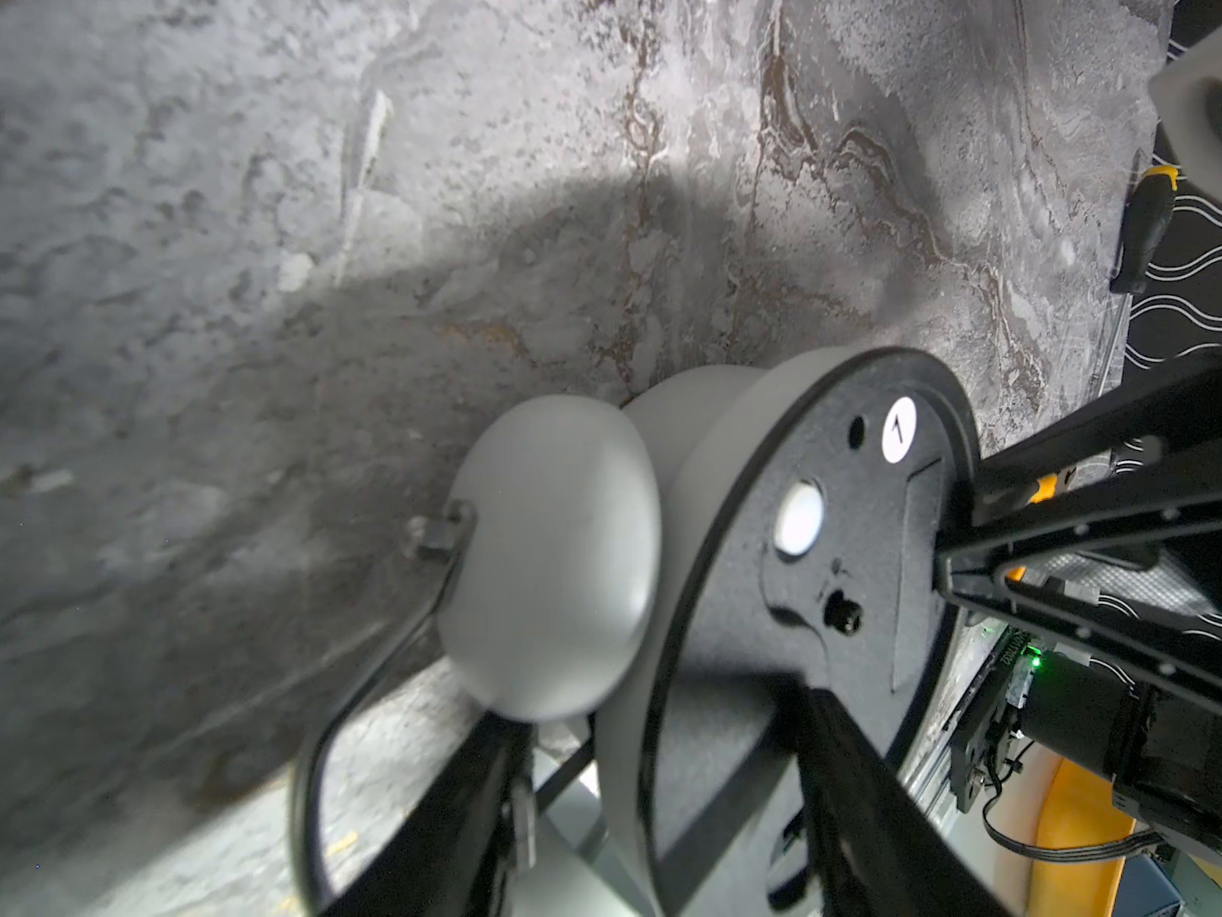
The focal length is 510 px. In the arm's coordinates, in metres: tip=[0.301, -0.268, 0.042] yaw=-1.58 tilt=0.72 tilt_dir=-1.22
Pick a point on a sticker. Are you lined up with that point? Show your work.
Sticker: pixel (901, 418)
Spot straight below the gripper: (669, 724)
Gap right in the image ≈ 0.047 m
Gap up in the image ≈ 0.050 m
Image right, in the arm's axes = (cos(yaw), sin(yaw)) = (cos(-1.58), sin(-1.58)) = (-0.009, -1.000)
Image up, in the arm's axes = (-sin(yaw), cos(yaw)) = (1.000, -0.009)
Move = gap right * image right + gap up * image up = 0.047 * (-0.009, -1.000) + 0.050 * (1.000, -0.009) = (0.050, -0.047) m
Goal = tip + move = (0.301, -0.268) + (0.050, -0.047) = (0.351, -0.315) m
Distance to move = sqrt(0.050^2 + (-0.047)^2) = 0.069 m
Lined up (within 0.02 m)? 0.069 >= 0.02, so no
